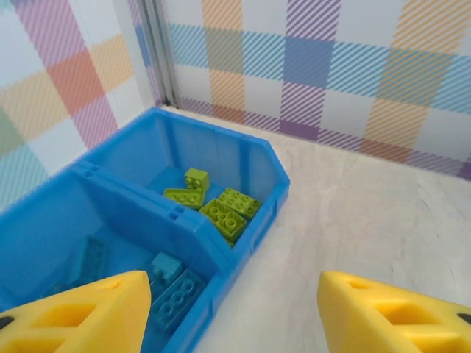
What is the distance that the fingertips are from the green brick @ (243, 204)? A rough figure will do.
0.33 m
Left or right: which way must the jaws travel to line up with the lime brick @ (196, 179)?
Left
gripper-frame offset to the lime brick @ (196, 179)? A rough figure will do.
0.05 m to the left, 0.13 m down, 0.33 m forward
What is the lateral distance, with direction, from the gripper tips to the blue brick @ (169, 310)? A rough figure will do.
0.07 m to the left
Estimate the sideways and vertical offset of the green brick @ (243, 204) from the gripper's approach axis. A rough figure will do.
0.02 m to the right, 0.15 m down
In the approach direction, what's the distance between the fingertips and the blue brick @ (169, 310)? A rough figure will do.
0.15 m
